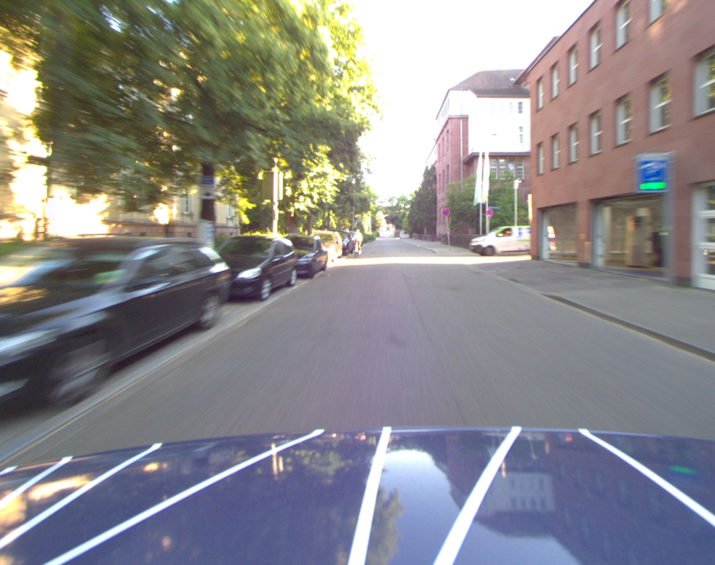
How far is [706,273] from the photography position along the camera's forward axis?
846cm

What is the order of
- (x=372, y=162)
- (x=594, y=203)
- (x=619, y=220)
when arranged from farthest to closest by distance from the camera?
(x=372, y=162)
(x=619, y=220)
(x=594, y=203)

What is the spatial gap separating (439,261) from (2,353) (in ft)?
62.4

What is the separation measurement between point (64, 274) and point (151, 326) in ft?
3.52

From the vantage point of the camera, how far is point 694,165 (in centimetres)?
810

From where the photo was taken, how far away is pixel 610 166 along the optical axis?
11255 millimetres

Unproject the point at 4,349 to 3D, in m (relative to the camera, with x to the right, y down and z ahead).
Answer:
(-2.73, 0.49, 3.31)

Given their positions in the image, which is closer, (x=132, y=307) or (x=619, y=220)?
(x=132, y=307)

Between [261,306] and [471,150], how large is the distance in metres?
37.9

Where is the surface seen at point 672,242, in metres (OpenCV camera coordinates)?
(7.76, -0.98, 8.72)

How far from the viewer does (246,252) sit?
1071cm

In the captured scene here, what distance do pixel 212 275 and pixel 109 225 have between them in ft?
83.1

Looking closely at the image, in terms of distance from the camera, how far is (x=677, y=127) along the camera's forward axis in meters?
8.45

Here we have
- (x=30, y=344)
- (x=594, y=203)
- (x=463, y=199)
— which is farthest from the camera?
(x=463, y=199)

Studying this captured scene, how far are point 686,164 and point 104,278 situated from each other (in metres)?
12.0

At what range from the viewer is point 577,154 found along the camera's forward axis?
13.8 meters

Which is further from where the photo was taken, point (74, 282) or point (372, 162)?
point (372, 162)

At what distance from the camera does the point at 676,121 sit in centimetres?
848

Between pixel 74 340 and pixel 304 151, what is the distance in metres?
10.7

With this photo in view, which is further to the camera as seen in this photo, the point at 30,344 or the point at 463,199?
the point at 463,199

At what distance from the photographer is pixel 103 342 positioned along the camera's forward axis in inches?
160

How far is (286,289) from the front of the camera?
11.3 metres

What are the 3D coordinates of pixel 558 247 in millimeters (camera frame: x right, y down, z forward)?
(9807, -1721, 17792)
